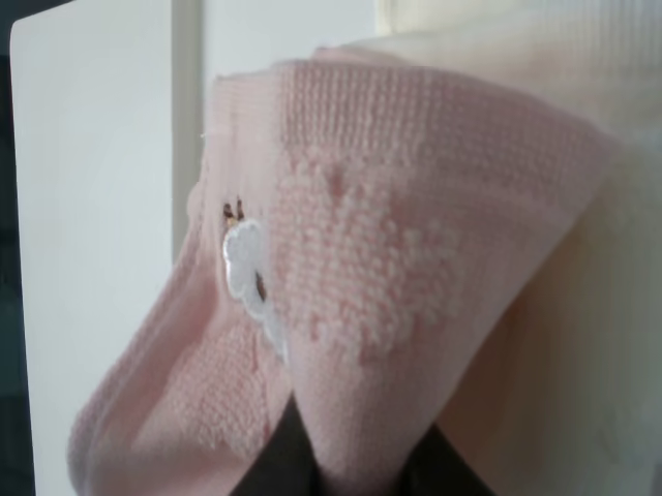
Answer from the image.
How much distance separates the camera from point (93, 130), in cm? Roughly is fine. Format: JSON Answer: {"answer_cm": 39}
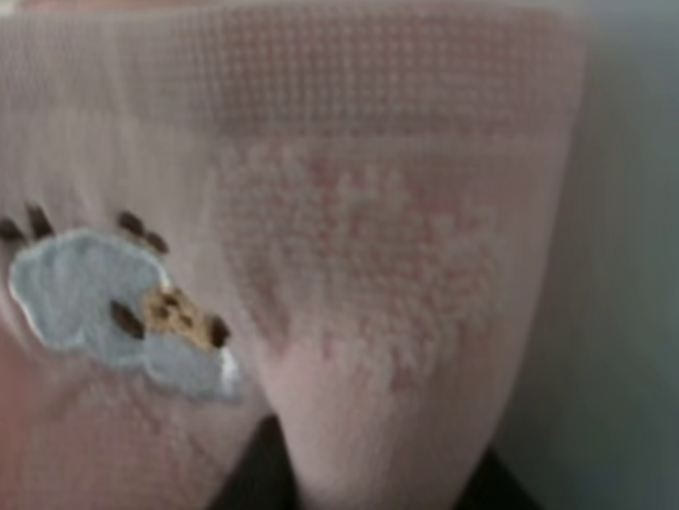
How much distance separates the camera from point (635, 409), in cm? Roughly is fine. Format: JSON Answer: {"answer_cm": 12}
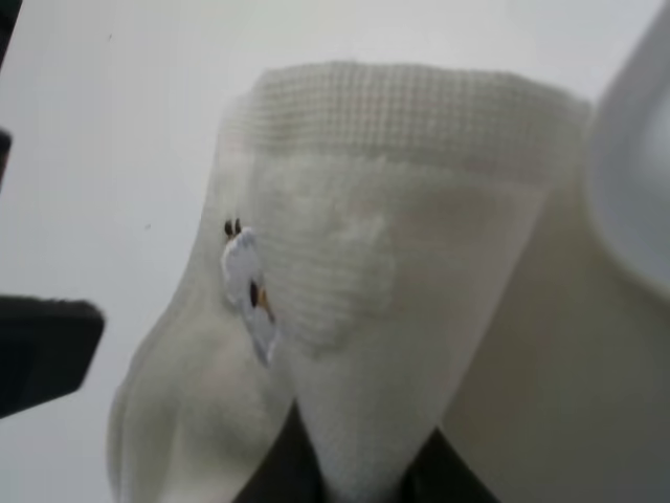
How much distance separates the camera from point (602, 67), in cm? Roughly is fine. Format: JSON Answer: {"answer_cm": 16}
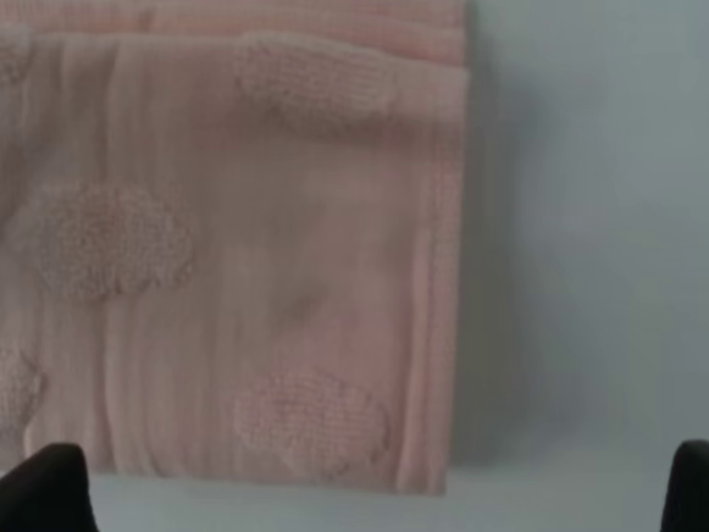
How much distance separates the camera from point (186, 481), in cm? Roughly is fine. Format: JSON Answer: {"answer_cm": 21}
